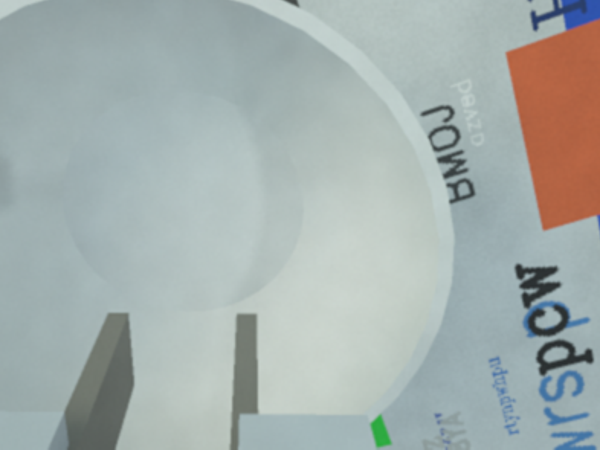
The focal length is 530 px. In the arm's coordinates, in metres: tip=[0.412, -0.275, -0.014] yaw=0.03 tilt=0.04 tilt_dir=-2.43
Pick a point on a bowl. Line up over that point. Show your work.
Bowl: at (159, 205)
Spot straight below the gripper: (220, 190)
Error right in the image ≈ -0.016 m
Error up in the image ≈ -0.005 m
Image right, in the arm's axes = (cos(yaw), sin(yaw)) = (cos(0.03), sin(0.03)) = (1.000, 0.030)
Image up, in the arm's axes = (-sin(yaw), cos(yaw)) = (-0.030, 1.000)
Move = error right * image right + error up * image up = -0.016 * (1.000, 0.030) + (-0.005) * (-0.030, 1.000) = (-0.016, -0.005) m
Target = tip + move = (0.412, -0.275) + (-0.016, -0.005) = (0.396, -0.280) m
Length of the move = sqrt((-0.016)^2 + (-0.005)^2) = 0.017 m
Lined up to begin with (within 0.02 m)? 0.017 < 0.02, so yes
